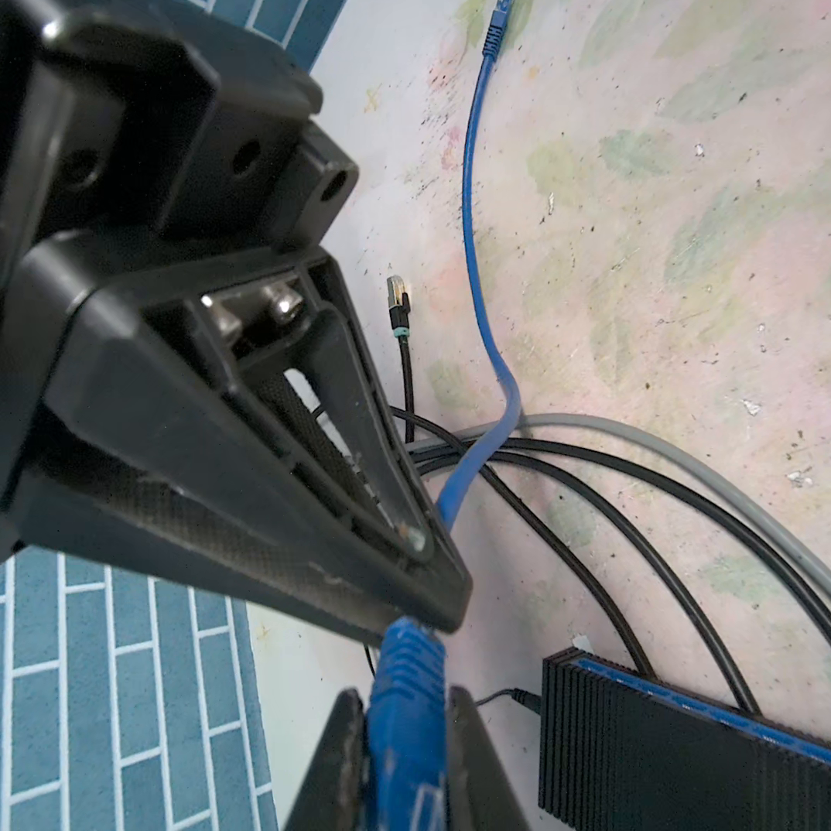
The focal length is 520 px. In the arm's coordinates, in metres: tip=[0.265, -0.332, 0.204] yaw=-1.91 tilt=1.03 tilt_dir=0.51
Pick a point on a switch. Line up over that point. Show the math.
Switch: at (721, 739)
Going straight down, the gripper lands at: (758, 582)
Offset right in the picture ≈ -0.008 m
Offset up in the picture ≈ -0.050 m
Picture right, in the arm's axes = (cos(yaw), sin(yaw)) = (cos(-1.91), sin(-1.91)) = (-0.333, -0.943)
Picture up, in the arm's axes = (-sin(yaw), cos(yaw)) = (0.943, -0.333)
Move = offset right × picture right + offset up × picture up = -0.008 × (-0.333, -0.943) + (-0.050) × (0.943, -0.333) = (-0.044, 0.024) m
Goal = tip + move = (0.265, -0.332) + (-0.044, 0.024) = (0.221, -0.308) m
Distance to move = √((-0.044)² + 0.024²) = 0.050 m
Lined up before moving (within 0.02 m)? 0.050 ≥ 0.02, so no
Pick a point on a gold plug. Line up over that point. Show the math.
Gold plug: at (398, 299)
Going straight down, the gripper lands at: (758, 582)
Offset right in the picture ≈ -0.213 m
Offset up in the picture ≈ 0.167 m
Picture right, in the arm's axes = (cos(yaw), sin(yaw)) = (cos(-1.91), sin(-1.91)) = (-0.333, -0.943)
Picture up, in the arm's axes = (-sin(yaw), cos(yaw)) = (0.943, -0.333)
Move = offset right × picture right + offset up × picture up = -0.213 × (-0.333, -0.943) + 0.167 × (0.943, -0.333) = (0.228, 0.145) m
Goal = tip + move = (0.265, -0.332) + (0.228, 0.145) = (0.493, -0.187) m
Distance to move = √(0.228² + 0.145²) = 0.270 m
Lined up before moving (within 0.02 m)? 0.270 ≥ 0.02, so no
